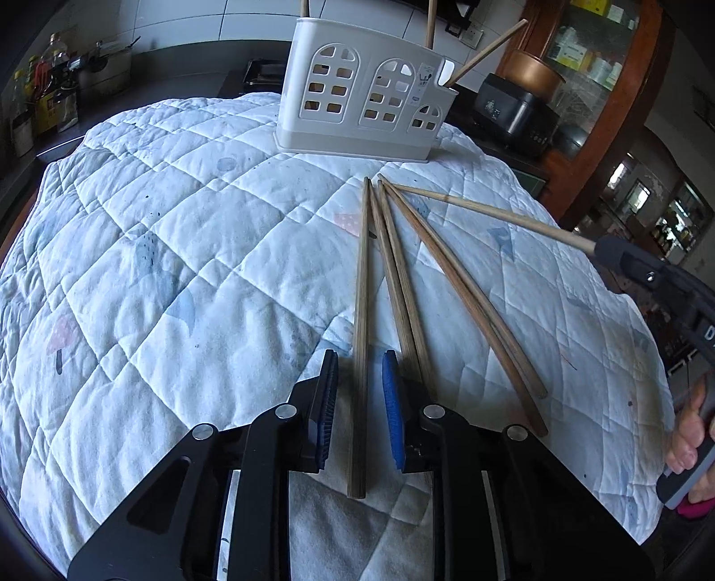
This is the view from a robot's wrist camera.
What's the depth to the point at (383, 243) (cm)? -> 18.9 centimeters.
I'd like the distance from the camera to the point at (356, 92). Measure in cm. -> 21.7 centimeters.
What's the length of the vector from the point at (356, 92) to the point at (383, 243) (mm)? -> 162 millimeters.
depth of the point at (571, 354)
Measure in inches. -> 7.2 inches.
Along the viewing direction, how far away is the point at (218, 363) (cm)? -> 11.1 centimeters.
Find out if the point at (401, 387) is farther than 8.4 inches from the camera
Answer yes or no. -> No.
